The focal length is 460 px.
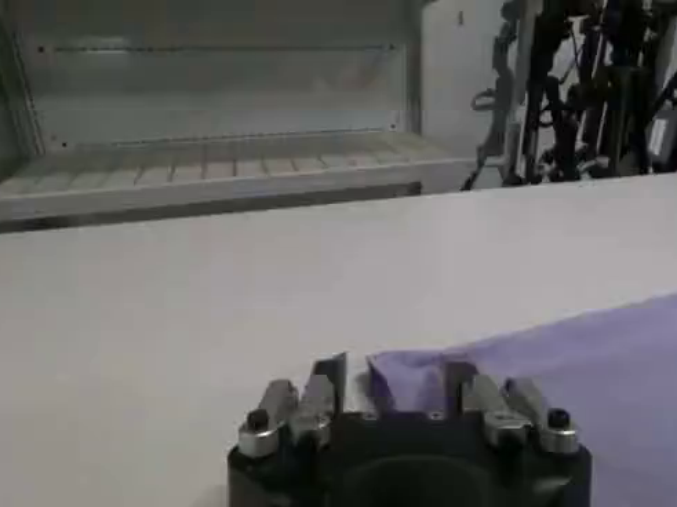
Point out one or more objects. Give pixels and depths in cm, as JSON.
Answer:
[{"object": "T-shirt", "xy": [641, 374], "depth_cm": 22.7}]

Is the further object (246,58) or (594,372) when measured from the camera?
(246,58)

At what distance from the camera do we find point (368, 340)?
26.3 cm

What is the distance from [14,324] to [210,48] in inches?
37.16

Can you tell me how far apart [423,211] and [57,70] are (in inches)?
37.73

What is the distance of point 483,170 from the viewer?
1306 mm

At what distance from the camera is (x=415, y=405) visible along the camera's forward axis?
214mm

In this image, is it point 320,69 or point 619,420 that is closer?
point 619,420

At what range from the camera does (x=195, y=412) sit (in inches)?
8.45

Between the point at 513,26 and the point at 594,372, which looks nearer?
the point at 594,372

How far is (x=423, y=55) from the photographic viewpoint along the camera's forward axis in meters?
1.181

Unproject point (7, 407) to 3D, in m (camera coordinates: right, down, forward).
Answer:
(-0.156, 0.073, 0.223)

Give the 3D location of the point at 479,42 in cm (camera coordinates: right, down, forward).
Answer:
(38.0, -57.0, 120.7)

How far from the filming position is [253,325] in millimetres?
282

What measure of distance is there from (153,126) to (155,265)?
856 millimetres

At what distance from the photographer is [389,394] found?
0.723 feet

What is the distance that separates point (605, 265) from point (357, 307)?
0.204 metres

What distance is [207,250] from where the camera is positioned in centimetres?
38.8
